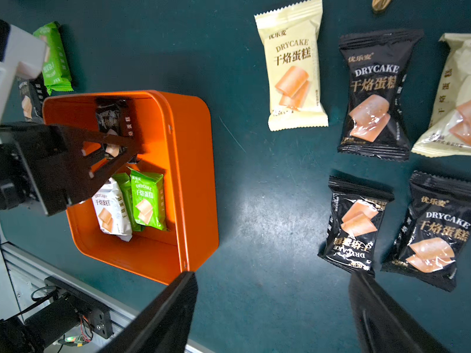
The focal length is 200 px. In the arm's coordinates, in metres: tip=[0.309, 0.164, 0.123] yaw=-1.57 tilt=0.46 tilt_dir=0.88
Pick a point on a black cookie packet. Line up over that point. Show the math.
Black cookie packet: pixel (449, 206)
Going straight down, the gripper lands at: (311, 206)
Error right in the picture ≈ 0.103 m
Error up in the picture ≈ 0.018 m
Picture right, in the arm's axes = (cos(yaw), sin(yaw)) = (cos(-1.57), sin(-1.57)) = (0.001, -1.000)
Picture up, in the arm's axes = (-sin(yaw), cos(yaw)) = (1.000, 0.001)
Move = error right × picture right + error up × picture up = 0.103 × (0.001, -1.000) + 0.018 × (1.000, 0.001) = (0.018, -0.103) m
New position = tip + move = (0.309, 0.164) + (0.018, -0.103) = (0.327, 0.061) m
Length of the move = √(0.018² + (-0.103)²) = 0.105 m
Lined up already (within 0.02 m)? 0.105 ≥ 0.02, so no
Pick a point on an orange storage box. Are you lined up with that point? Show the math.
Orange storage box: pixel (171, 119)
Going straight down, the gripper lands at: (311, 206)
Error right in the picture ≈ -0.119 m
Error up in the picture ≈ 0.079 m
Picture right, in the arm's axes = (cos(yaw), sin(yaw)) = (cos(-1.57), sin(-1.57)) = (0.001, -1.000)
Picture up, in the arm's axes = (-sin(yaw), cos(yaw)) = (1.000, 0.001)
Move = error right × picture right + error up × picture up = -0.119 × (0.001, -1.000) + 0.079 × (1.000, 0.001) = (0.079, 0.119) m
New position = tip + move = (0.309, 0.164) + (0.079, 0.119) = (0.388, 0.283) m
Length of the move = √(0.079² + 0.119²) = 0.143 m
Lined up (within 0.02 m)? 0.143 ≥ 0.02, so no
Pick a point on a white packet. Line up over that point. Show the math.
White packet: pixel (108, 200)
Going straight down, the gripper lands at: (311, 206)
Error right in the picture ≈ -0.253 m
Error up in the picture ≈ -0.011 m, ignoring height (the point only appears above the landing spot because of the viewpoint)
Picture right, in the arm's axes = (cos(yaw), sin(yaw)) = (cos(-1.57), sin(-1.57)) = (0.001, -1.000)
Picture up, in the arm's axes = (-sin(yaw), cos(yaw)) = (1.000, 0.001)
Move = error right × picture right + error up × picture up = -0.253 × (0.001, -1.000) + (-0.011) × (1.000, 0.001) = (-0.011, 0.253) m
New position = tip + move = (0.309, 0.164) + (-0.011, 0.253) = (0.298, 0.417) m
Length of the move = √((-0.011)² + 0.253²) = 0.253 m
Lined up already (within 0.02 m)? 0.253 ≥ 0.02, so no
